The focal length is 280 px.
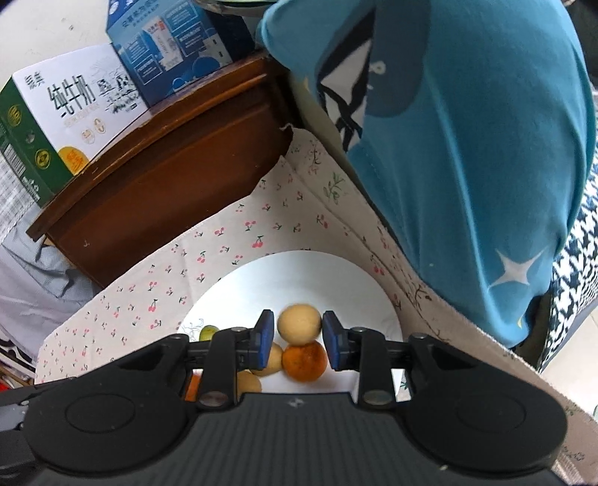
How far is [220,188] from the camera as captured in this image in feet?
1.22

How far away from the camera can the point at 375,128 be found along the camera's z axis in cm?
10.9

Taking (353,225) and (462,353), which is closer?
(462,353)

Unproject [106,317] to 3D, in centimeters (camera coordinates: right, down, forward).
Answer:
(-26.9, 9.3, 32.5)

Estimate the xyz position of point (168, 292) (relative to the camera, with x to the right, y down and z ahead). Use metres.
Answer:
(-0.152, 0.049, 0.310)

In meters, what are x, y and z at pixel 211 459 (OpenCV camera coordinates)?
(-0.015, 0.037, 0.038)

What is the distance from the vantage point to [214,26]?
0.34 m

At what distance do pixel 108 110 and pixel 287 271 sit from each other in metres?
0.44

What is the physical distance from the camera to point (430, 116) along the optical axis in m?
0.07

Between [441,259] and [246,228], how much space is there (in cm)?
25.9

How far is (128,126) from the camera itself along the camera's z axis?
0.42 meters

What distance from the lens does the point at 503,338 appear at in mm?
104

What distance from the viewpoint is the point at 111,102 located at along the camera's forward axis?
0.38 m

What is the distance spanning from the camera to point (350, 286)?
21.7 cm

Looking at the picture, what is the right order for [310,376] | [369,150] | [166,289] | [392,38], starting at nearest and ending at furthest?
[392,38] → [369,150] → [310,376] → [166,289]

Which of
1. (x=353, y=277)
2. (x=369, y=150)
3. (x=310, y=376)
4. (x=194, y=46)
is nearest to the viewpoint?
(x=369, y=150)

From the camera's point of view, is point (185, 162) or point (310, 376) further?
point (185, 162)

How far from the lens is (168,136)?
0.30m

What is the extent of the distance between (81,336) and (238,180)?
341mm

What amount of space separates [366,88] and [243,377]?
0.19 meters

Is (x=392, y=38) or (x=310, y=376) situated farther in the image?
(x=310, y=376)

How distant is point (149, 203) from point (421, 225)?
14.40 inches

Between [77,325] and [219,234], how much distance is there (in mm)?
295
